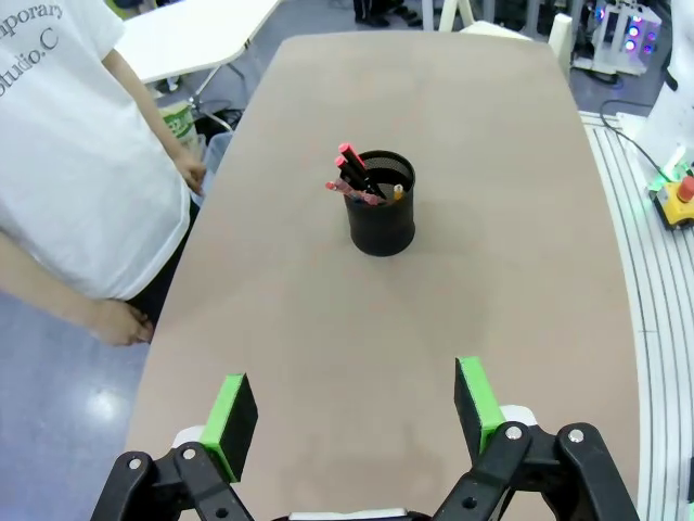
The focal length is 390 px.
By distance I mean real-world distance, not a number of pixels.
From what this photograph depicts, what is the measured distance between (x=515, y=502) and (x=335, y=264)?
34.4 centimetres

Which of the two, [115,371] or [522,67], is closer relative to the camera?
[522,67]

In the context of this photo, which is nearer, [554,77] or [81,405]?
[554,77]

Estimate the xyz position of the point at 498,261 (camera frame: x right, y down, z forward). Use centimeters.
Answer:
(18.2, -0.8, 45.8)

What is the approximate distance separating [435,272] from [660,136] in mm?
619

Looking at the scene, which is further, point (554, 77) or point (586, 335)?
point (554, 77)

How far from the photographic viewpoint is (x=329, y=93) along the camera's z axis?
0.662m

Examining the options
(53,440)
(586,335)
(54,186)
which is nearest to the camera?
(586,335)

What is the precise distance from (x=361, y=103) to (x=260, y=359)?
17.79 inches

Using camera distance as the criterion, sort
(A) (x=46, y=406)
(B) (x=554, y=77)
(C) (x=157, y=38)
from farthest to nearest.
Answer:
(A) (x=46, y=406) > (C) (x=157, y=38) > (B) (x=554, y=77)

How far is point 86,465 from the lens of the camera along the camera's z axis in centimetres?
128.1

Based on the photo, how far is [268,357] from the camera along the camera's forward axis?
1.438 feet

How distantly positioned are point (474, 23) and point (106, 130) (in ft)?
3.976

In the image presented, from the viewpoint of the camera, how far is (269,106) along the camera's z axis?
669 millimetres

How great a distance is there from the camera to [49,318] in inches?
66.17

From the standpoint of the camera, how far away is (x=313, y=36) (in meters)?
0.787

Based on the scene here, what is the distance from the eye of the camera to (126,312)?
0.611 meters

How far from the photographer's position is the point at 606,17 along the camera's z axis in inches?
69.15

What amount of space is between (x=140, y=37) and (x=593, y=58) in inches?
100.95

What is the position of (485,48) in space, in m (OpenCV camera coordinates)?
(0.280, -0.451, 0.691)

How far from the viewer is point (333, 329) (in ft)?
1.461

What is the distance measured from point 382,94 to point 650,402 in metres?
0.673

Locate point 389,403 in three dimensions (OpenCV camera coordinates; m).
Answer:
(0.043, 0.142, 0.395)
